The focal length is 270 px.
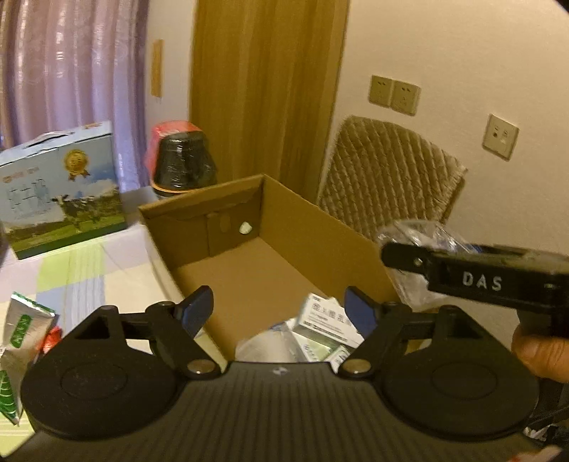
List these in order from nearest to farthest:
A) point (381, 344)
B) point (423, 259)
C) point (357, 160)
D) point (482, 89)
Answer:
point (381, 344), point (423, 259), point (482, 89), point (357, 160)

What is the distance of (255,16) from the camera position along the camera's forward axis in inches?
20.73

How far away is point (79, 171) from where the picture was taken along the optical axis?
35.7 centimetres

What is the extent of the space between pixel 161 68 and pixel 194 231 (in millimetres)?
726

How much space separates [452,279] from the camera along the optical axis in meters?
0.108

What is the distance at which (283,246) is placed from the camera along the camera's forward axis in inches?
17.89

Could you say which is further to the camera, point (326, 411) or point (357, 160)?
point (357, 160)

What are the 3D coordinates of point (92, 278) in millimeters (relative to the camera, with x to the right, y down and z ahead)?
(-314, 88, 360)

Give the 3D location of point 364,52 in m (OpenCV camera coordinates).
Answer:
(0.268, -0.548, 0.680)

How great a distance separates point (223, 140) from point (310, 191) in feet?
1.445

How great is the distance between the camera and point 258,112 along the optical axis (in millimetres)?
701

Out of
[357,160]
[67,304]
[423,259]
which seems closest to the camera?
[423,259]

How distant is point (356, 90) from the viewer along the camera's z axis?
2.482 feet

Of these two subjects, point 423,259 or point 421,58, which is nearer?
point 423,259

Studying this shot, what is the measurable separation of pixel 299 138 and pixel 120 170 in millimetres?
999

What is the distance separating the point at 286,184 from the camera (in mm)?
925

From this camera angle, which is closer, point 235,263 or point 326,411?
point 326,411

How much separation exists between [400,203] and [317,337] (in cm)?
53.4

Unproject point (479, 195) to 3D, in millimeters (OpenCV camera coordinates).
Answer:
(513, -77, 536)

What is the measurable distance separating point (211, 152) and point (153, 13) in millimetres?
837

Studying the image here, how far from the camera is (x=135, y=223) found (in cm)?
49.5

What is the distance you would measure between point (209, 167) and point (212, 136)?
0.237 metres

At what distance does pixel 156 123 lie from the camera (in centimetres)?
93.8
